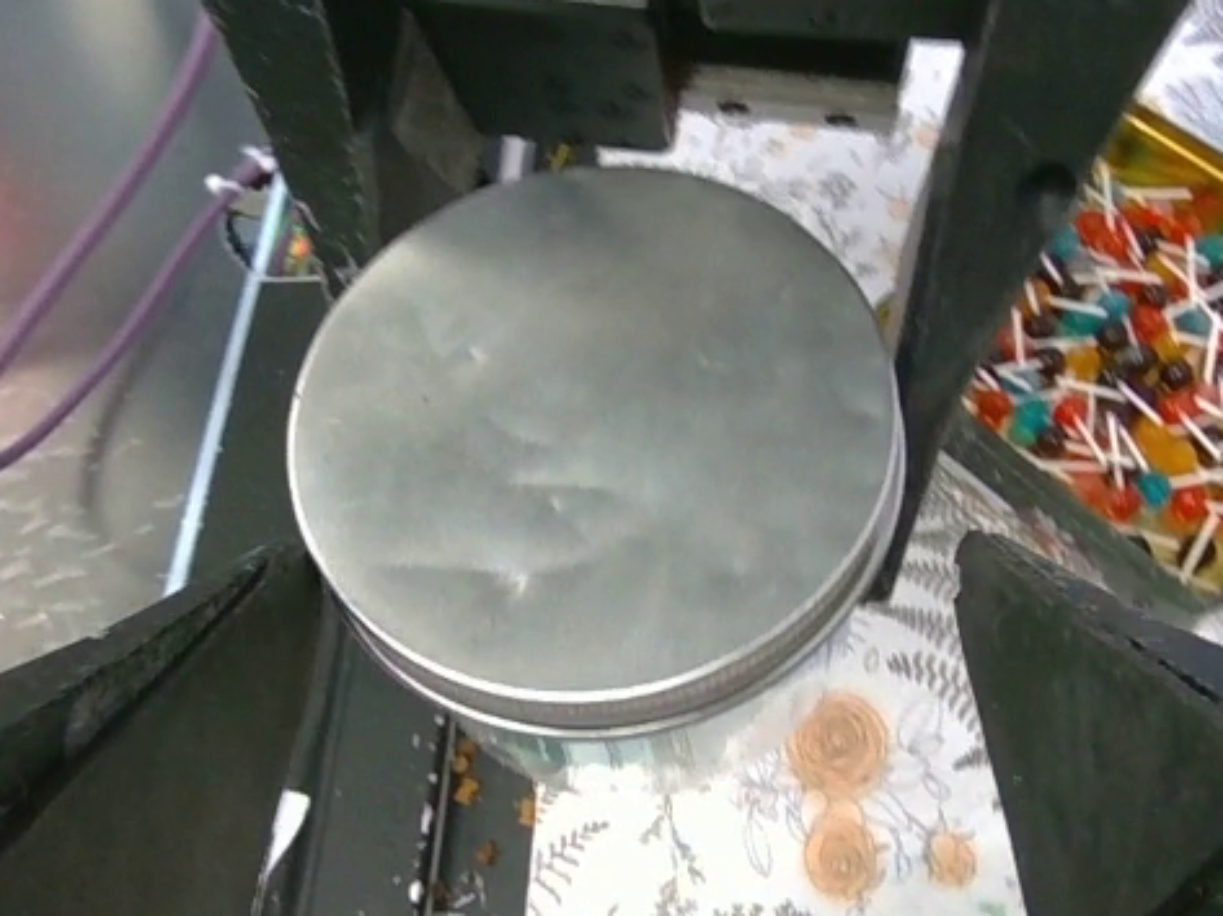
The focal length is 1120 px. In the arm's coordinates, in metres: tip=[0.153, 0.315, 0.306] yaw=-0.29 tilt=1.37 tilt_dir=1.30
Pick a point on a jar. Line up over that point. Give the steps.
Jar: pixel (595, 430)
Where the gripper would land: (635, 561)
Error right in the image: about -0.004 m
Error up in the image: about 0.014 m
Image right, in the arm's axes = (cos(yaw), sin(yaw)) = (cos(-0.29), sin(-0.29)) = (0.958, -0.286)
Image up, in the arm's axes = (-sin(yaw), cos(yaw)) = (0.286, 0.958)
Move = error right * image right + error up * image up = -0.004 * (0.958, -0.286) + 0.014 * (0.286, 0.958) = (0.000, 0.015) m
Goal = tip + move = (0.153, 0.315) + (0.000, 0.015) = (0.153, 0.330) m
Distance to move = sqrt(0.000^2 + 0.015^2) = 0.015 m
Lined up already (within 0.02 m)? 0.015 < 0.02, so yes
